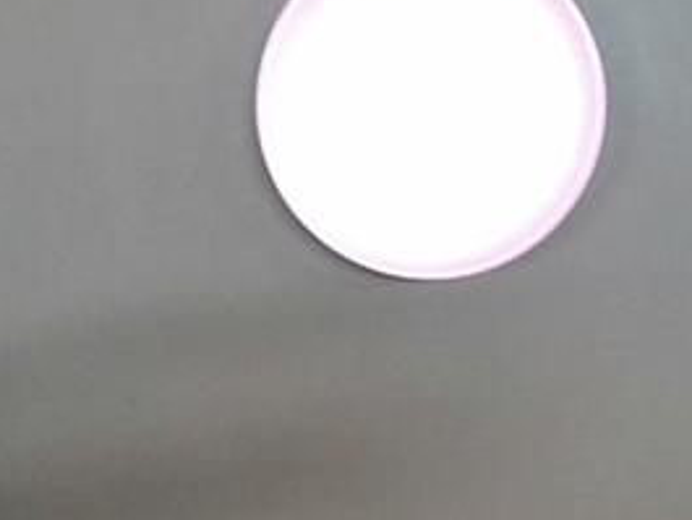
Tell me how far into the scene pixel (129, 111) sits, measured from the camera. Report lengths in metres. No need to be exact. Just the number.
Answer:
0.61
How far away from the viewer does the pink plate at (434, 100) sit? Report lengths in metres. No need to be exact. Just the number.
Answer:
0.59
how far away is pixel (105, 77) from the camera in this shot
Report lengths in metres. No need to be exact. Just the number.
Answer:
0.61
